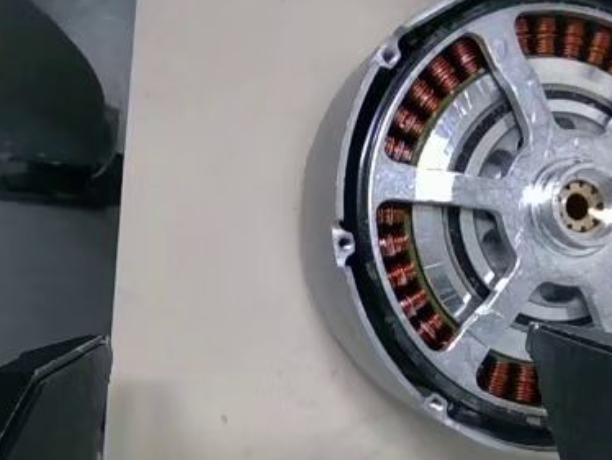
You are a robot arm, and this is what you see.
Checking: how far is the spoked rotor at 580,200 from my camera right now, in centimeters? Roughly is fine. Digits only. 12
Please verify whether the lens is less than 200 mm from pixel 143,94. yes
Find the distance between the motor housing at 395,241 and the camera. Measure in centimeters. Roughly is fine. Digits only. 12
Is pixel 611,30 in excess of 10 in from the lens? no
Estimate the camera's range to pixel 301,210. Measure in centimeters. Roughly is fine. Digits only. 14
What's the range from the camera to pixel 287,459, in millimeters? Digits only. 132
